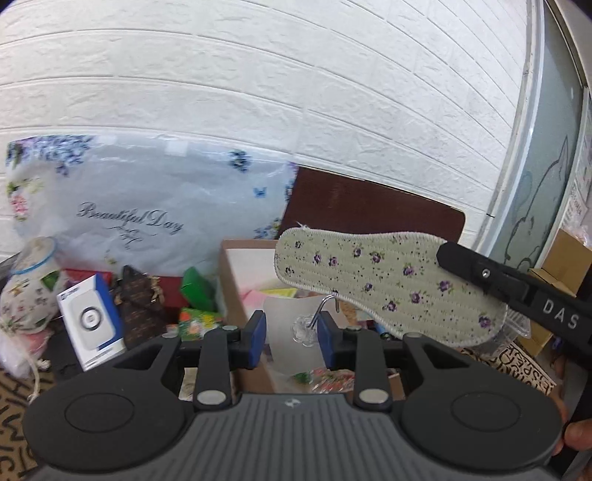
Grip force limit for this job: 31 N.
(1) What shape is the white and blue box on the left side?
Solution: It is a rectangular box.
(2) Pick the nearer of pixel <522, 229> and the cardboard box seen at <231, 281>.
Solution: cardboard box seen at <231, 281>
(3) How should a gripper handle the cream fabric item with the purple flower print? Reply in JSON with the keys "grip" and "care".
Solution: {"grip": "pinch the fabric firmly near one end", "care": "move slowly so the loose cloth does not snag on nearby things"}
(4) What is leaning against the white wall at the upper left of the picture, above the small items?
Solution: It is a pale plastic bag or wrapping printed with blue flowers and some writing.
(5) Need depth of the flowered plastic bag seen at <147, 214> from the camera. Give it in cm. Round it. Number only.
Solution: 37
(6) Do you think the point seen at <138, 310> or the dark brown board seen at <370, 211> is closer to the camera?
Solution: point seen at <138, 310>
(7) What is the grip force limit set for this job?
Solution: The grip force limit is 31 N.
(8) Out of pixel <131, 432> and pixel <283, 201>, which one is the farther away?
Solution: pixel <283, 201>
